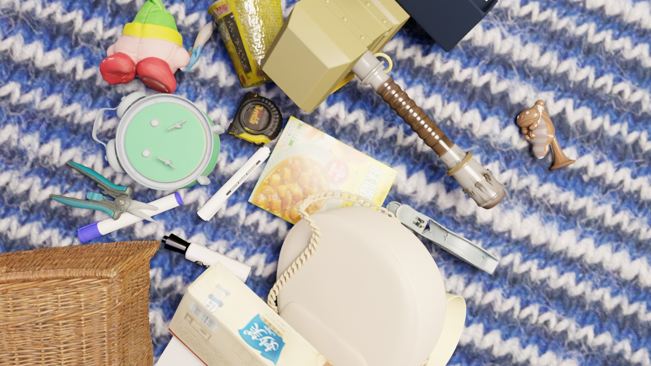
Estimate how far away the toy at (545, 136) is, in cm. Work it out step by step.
Opposite edges: (528, 108), (559, 168)
Actual size ≈ 9.5 cm
Size in pixels = √((559 − 528)² + (168 − 108)²) = 68 px
Focal length ≈ 470 px
Distance = focal length × actual size ÷ size in pixels = 470 × 9.5 ÷ 68 = 65.7 cm
